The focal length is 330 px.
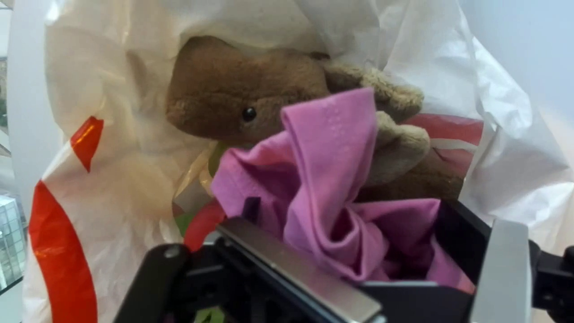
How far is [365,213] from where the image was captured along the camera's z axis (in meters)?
0.14

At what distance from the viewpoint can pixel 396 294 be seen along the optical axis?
89 mm

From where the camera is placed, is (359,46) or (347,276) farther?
(359,46)

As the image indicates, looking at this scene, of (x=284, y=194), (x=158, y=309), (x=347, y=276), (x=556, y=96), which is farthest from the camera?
(x=556, y=96)

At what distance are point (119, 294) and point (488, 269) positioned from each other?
0.22 m

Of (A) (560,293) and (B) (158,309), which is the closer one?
(B) (158,309)

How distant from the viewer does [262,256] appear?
94mm

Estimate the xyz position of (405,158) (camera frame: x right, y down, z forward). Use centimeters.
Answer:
(5.4, -0.2, 15.3)

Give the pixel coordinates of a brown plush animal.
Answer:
(237, 89)

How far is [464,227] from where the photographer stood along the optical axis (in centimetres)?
14.0

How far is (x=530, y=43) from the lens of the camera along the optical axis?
19.8cm

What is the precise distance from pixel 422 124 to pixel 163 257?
0.15m

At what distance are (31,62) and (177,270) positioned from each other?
35.8 centimetres

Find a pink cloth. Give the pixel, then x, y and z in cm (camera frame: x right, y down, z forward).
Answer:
(329, 148), at (1.4, -0.5, 11.4)

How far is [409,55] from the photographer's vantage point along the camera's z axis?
0.19 metres

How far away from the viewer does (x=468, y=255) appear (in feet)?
0.45

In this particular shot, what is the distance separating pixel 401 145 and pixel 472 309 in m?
0.08

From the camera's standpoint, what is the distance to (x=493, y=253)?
10.2 cm

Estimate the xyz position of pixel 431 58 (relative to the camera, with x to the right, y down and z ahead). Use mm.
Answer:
(82, -60, 188)
